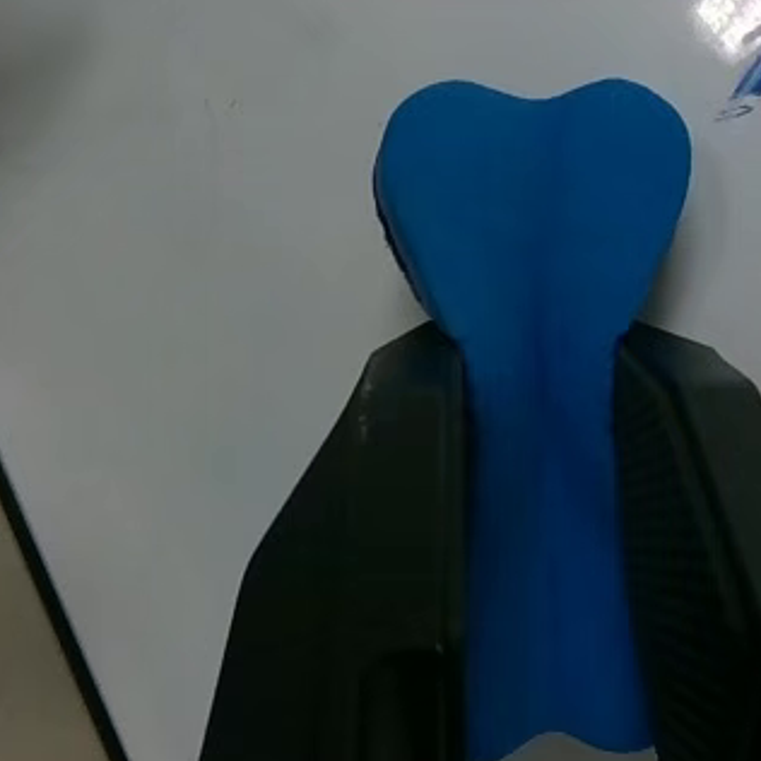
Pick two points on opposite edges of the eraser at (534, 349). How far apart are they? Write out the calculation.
True span ≈ 6.3 cm
Opposite edges: (531, 101), (540, 734)
Span in pixels = √((540 − 531)² + (734 − 101)²) = 633 px
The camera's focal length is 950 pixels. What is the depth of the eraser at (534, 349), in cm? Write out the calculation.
Depth = focal length × true span / span in pixels = 950 × 6.3 / 633 = 9.5 cm
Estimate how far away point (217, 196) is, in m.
0.14
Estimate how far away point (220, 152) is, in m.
0.14
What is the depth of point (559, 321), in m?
0.09
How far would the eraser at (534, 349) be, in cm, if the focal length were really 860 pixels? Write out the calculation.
Depth = focal length × true span / span in pixels = 860 × 6.3 / 633 = 8.6 cm
